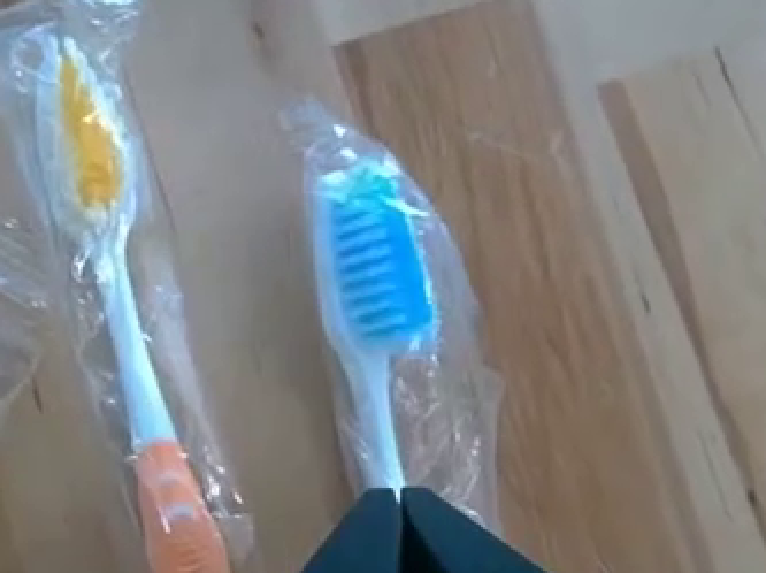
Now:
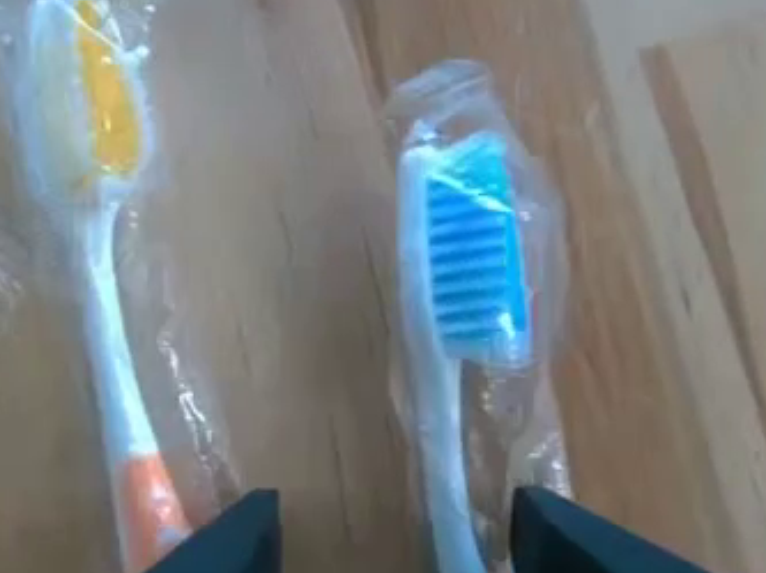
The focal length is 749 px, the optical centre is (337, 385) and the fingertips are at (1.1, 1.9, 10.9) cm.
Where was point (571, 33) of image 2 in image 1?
[537, 73]
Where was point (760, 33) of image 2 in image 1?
[705, 64]
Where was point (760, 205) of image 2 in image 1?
[709, 218]
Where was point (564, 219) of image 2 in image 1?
[533, 234]
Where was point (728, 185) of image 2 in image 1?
[680, 200]
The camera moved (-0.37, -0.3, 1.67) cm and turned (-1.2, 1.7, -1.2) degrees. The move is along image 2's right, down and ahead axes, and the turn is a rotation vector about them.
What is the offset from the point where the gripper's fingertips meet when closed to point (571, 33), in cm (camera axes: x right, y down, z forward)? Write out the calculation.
Match in image 1: (537, 73)
Lens distortion: small
With the camera's turn undone = (537, 73) rotated by (1.2, -1.7, 1.2) degrees = (522, 61)
Shift in x = 522 - 571 = -49 px
Pixels from centre = 522 - 337 = 185 px
Depth = (focal length * move right - pixels from centre * move ahead) / shift = (749 * (-0.37) - 185 * 1.67) / (-49) = (-277.13 - 308.95) / (-49) = -586.08 / (-49) = 12.0 cm
Right of the camera = (x - centre x) * depth / focal length = (571 - 337) * 12.0 / 749 = 3.7 cm
Down from the camera = (y - centre y) * depth / focal length = (33 - 385) * 12.0 / 749 = -5.6 cm
Offset = (right, down, depth) - fingertips = (3.7, -5.6, 12.0) - (1.1, 1.9, 10.9) = (2.6, -7.5, 1.1) cm
If I closed now, would that point be between the fingertips? no
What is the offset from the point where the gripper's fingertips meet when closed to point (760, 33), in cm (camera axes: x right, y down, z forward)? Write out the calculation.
Match in image 1: (705, 64)
Lens distortion: small
With the camera's turn undone = (705, 64) rotated by (1.2, -1.7, 1.2) degrees = (688, 58)
Shift in x = 688 - 760 = -72 px
Pixels from centre = 688 - 337 = 351 px
Depth = (focal length * move right - pixels from centre * move ahead) / shift = (749 * (-0.37) - 351 * 1.67) / (-72) = (-277.13 - 586.17) / (-72) = -863.3 / (-72) = 12.0 cm
Right of the camera = (x - centre x) * depth / focal length = (760 - 337) * 12.0 / 749 = 6.8 cm
Down from the camera = (y - centre y) * depth / focal length = (33 - 385) * 12.0 / 749 = -5.6 cm
Offset = (right, down, depth) - fingertips = (6.8, -5.6, 12.0) - (1.1, 1.9, 10.9) = (5.7, -7.5, 1.1) cm
If I closed now, would that point be between the fingertips? no
